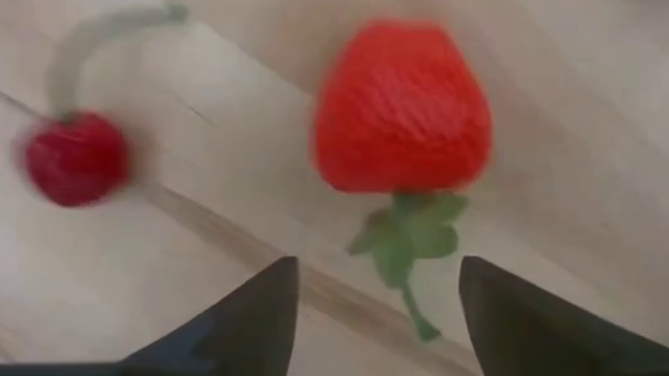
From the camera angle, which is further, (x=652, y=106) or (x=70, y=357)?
(x=70, y=357)

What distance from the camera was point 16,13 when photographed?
11.2 cm

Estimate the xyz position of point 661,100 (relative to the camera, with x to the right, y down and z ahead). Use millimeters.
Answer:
(88, -23, 110)

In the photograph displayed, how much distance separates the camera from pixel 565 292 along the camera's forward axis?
0.431ft

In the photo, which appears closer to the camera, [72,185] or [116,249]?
[72,185]

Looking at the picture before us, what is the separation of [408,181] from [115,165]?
8.0 cm

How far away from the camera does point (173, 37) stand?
11.2 cm

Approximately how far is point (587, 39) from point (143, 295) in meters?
0.151

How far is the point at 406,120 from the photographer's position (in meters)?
0.082

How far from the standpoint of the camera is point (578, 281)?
130 millimetres

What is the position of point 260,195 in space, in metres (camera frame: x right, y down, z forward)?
(-0.022, 0.002, 0.125)

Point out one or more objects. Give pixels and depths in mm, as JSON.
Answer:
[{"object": "red strawberry", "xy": [404, 107], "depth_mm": 82}, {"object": "small red cherry", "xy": [76, 159], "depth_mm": 110}]

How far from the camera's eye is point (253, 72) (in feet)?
0.372

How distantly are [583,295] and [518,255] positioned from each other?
27mm

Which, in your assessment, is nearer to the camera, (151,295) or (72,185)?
(72,185)

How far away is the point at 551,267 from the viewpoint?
0.421 ft

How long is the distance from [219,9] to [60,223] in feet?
0.270

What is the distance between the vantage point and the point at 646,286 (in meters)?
0.129
